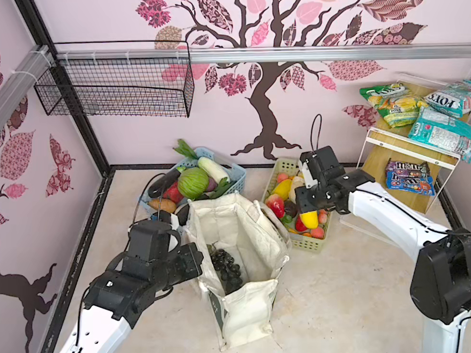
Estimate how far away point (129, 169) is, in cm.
124.5
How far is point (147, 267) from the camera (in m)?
0.55
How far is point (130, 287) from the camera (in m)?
0.51
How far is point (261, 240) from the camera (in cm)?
82.9
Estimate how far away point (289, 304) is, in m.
0.93
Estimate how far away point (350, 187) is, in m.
0.66
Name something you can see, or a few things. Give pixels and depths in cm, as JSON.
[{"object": "dark purple eggplant", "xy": [156, 190], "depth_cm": 104.6}, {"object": "green cabbage", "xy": [193, 181], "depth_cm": 103.7}, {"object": "yellow banana", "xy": [282, 189], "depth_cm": 110.3}, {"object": "white daikon radish", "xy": [217, 172], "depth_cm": 114.4}]
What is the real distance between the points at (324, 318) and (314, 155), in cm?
43.5
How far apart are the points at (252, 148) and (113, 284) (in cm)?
80.3
